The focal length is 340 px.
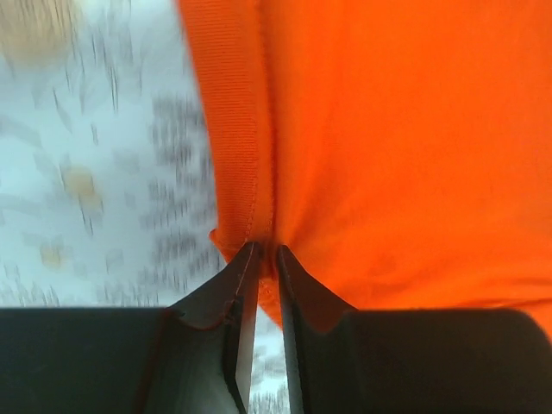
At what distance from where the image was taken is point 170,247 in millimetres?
154

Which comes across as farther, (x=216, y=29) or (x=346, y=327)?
(x=216, y=29)

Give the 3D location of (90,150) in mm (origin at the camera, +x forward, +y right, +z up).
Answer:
(133, -71, 24)

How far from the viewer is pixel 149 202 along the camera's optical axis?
144 mm

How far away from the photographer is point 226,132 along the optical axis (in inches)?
4.88

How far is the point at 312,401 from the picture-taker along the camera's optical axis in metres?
0.060

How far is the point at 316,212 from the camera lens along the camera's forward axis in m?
0.141

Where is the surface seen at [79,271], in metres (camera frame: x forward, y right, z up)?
(0.161, -0.091, -0.029)

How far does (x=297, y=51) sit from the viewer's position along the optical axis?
111mm

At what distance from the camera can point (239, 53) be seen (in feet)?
0.365

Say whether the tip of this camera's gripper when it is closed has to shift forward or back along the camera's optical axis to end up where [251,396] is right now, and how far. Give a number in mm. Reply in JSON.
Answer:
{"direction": "forward", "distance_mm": 53}

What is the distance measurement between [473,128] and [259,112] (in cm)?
8.3

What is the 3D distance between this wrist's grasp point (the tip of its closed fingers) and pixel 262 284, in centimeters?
1.7

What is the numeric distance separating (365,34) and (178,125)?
0.074 meters

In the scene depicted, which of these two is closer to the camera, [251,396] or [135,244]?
[135,244]

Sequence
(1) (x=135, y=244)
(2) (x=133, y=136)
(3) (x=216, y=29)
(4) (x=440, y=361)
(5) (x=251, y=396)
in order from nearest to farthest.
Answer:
1. (4) (x=440, y=361)
2. (3) (x=216, y=29)
3. (2) (x=133, y=136)
4. (1) (x=135, y=244)
5. (5) (x=251, y=396)

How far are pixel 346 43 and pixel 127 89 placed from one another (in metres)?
0.079

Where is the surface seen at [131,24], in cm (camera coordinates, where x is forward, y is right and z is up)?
(11.3, -4.7, 6.3)

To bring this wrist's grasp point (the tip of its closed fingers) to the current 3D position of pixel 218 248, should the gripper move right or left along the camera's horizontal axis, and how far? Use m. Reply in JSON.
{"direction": "left", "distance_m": 0.021}

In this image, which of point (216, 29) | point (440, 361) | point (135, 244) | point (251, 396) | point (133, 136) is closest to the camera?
point (440, 361)

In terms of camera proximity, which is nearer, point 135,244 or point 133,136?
point 133,136

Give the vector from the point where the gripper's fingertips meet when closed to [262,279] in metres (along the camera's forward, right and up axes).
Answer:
(0.005, -0.002, -0.013)

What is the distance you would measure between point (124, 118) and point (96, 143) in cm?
1.6

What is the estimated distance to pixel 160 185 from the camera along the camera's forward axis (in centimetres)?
14.0

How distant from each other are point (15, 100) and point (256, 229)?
103 millimetres

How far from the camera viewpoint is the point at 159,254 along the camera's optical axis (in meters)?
0.156

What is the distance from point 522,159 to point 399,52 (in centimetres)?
7.0
